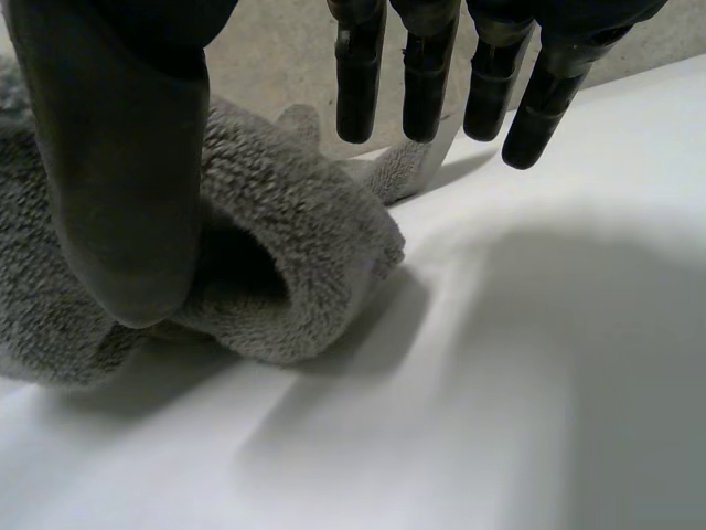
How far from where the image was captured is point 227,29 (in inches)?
30.19

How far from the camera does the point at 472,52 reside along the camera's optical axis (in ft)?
2.011

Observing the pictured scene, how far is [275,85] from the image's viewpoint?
77.4cm

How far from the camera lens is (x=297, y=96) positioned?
765 millimetres

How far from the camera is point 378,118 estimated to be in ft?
2.351

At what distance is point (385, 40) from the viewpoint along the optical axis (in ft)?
2.150

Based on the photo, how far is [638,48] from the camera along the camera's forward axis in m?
0.528

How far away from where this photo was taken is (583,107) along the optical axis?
1.467 feet

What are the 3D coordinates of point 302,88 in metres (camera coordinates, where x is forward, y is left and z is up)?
(0.754, 0.081, 0.300)

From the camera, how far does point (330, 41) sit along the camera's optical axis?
27.35 inches
